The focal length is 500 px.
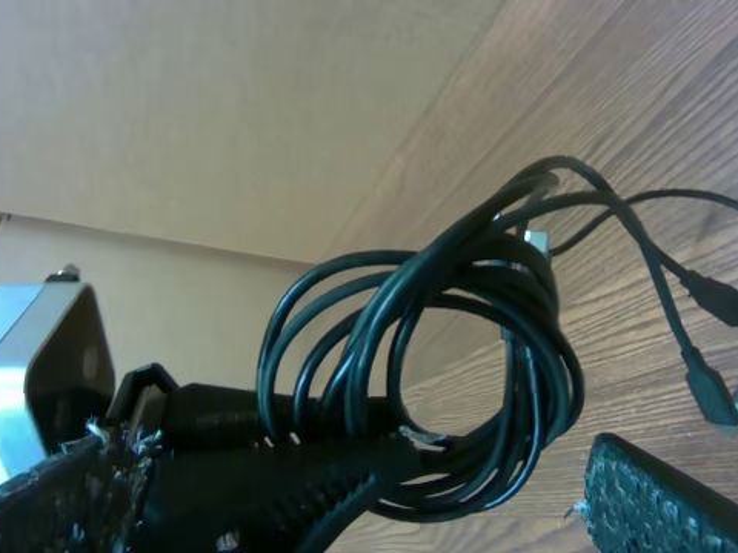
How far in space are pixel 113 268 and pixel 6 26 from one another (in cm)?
55.2

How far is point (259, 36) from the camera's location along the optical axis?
1.974 feet

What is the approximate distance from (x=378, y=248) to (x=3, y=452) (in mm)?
715

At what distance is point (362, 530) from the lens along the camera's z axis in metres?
0.75

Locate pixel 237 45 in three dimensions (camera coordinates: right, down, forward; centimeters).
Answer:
(-16.2, -28.6, 61.1)

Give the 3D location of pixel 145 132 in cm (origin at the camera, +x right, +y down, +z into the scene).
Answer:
(-33.5, -21.6, 74.2)

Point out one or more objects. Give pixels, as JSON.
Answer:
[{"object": "coil", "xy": [494, 383]}]

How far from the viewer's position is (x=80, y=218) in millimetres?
958

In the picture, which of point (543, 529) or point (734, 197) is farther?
point (543, 529)

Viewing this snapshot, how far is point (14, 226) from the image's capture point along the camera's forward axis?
3.267 ft

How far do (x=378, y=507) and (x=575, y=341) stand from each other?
0.959 feet

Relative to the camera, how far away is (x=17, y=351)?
0.363 ft

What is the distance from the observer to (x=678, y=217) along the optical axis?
0.34m

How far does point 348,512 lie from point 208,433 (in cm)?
5.1

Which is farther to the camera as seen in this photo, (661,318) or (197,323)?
(197,323)

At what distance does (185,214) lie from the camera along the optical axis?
0.95 metres

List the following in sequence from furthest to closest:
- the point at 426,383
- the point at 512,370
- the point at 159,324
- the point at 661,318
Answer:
the point at 159,324
the point at 426,383
the point at 661,318
the point at 512,370

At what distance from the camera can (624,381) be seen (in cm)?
36.2
